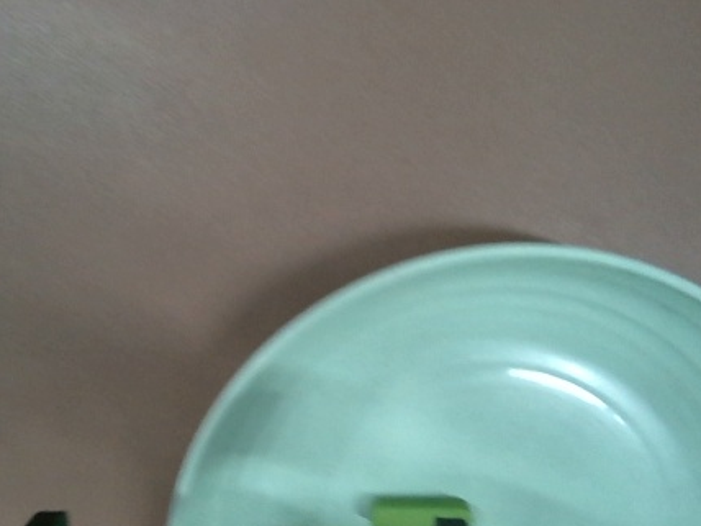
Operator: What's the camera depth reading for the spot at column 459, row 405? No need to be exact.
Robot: 0.20 m
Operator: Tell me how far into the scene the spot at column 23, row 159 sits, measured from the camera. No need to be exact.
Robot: 0.19 m
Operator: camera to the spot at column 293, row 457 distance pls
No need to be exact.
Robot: 0.19 m
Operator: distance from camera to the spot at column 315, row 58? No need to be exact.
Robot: 0.19 m
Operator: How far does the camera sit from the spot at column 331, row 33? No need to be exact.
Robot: 0.19 m
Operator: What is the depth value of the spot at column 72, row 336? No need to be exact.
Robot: 0.19 m
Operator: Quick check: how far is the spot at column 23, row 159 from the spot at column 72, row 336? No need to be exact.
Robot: 0.06 m
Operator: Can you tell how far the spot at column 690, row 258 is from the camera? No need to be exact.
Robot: 0.20 m
